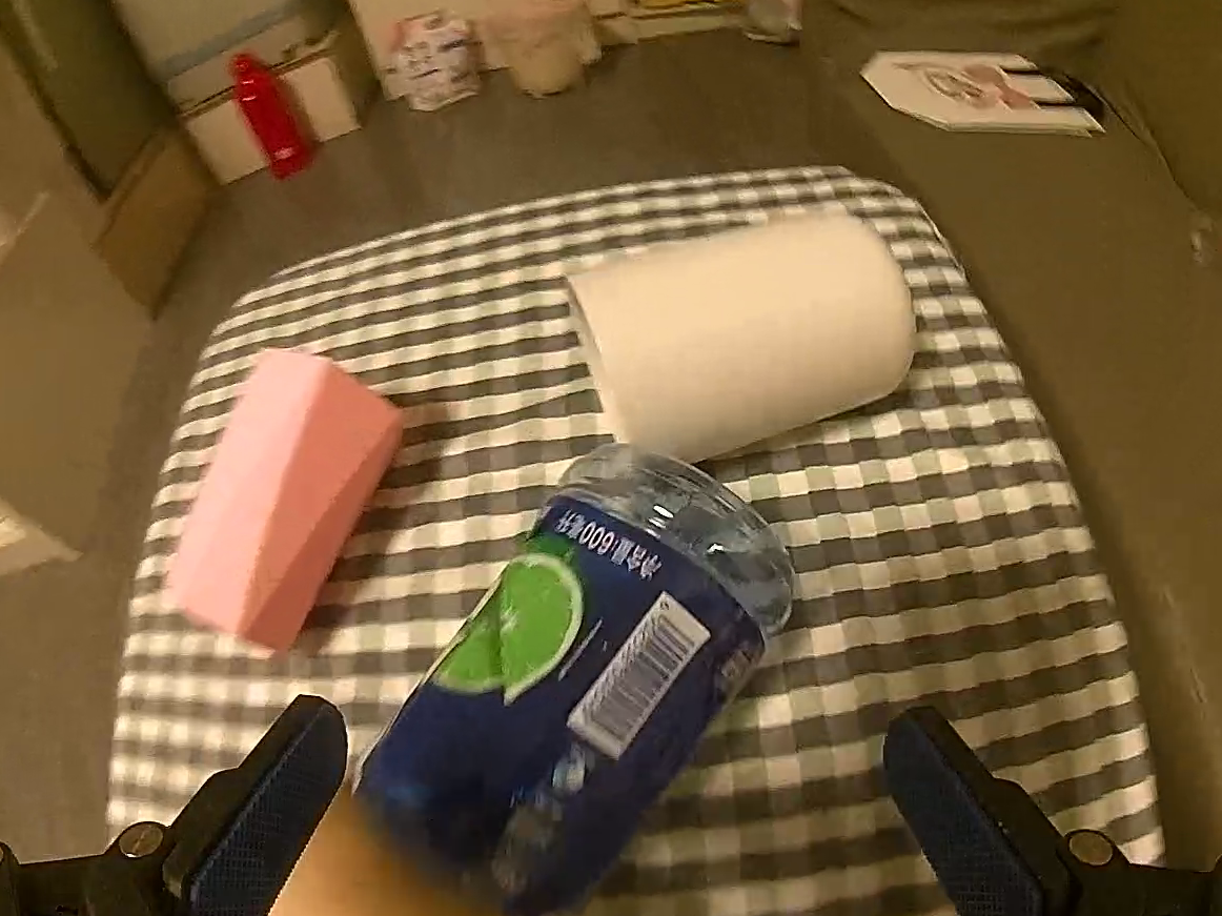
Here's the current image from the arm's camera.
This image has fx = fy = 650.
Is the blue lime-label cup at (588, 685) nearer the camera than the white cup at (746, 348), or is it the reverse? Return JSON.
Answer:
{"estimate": "blue lime-label cup"}
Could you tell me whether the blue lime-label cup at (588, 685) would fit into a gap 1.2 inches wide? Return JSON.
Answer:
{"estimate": false}
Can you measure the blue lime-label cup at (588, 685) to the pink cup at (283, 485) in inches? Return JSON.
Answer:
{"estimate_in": 4.8}
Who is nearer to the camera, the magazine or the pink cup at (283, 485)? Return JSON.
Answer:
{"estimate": "pink cup"}
